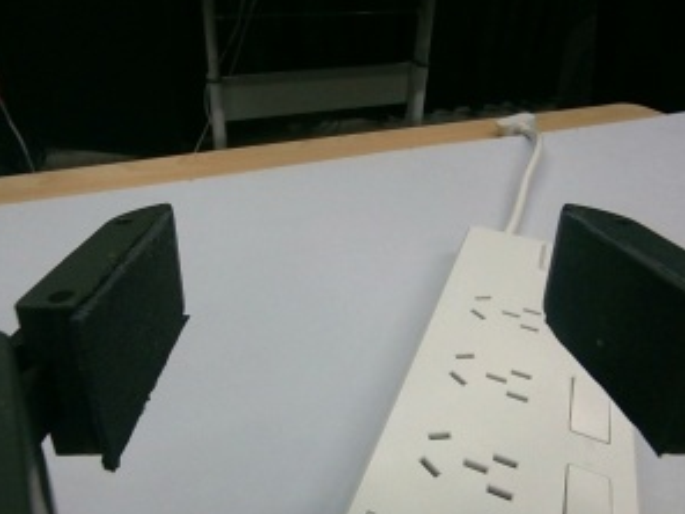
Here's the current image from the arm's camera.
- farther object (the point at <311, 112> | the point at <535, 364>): The point at <311, 112>
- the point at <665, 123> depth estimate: 56 cm
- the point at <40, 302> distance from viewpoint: 7 cm
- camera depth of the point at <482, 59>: 227 cm
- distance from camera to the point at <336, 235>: 34 cm
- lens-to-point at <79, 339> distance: 7 cm
